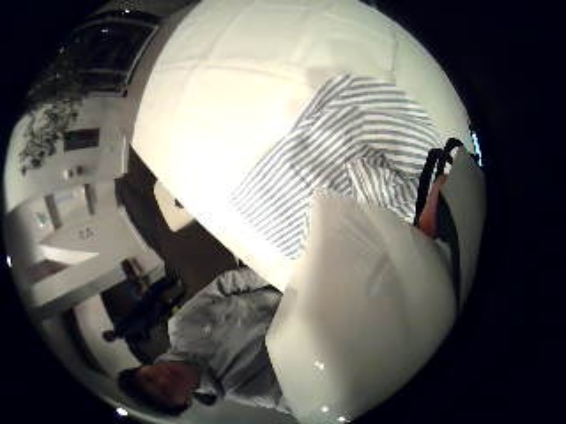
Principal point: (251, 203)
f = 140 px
<question>Compared to the surface at <285, 143>, how much farther from the lens is the surface at <283, 216>?</question>
<answer>Roughly 3.1 centimeters</answer>
<question>Quick sanity check: the surface at <276, 195> more than 9 centimeters out from the camera? Return a boolean.</question>
<answer>True</answer>
<question>Camera distance of the surface at <209, 152>?</question>
<answer>Roughly 25.3 centimeters</answer>
<question>Of the surface at <282, 156> and the surface at <271, 205>, which lies nearer to the camera?</question>
<answer>The surface at <282, 156></answer>
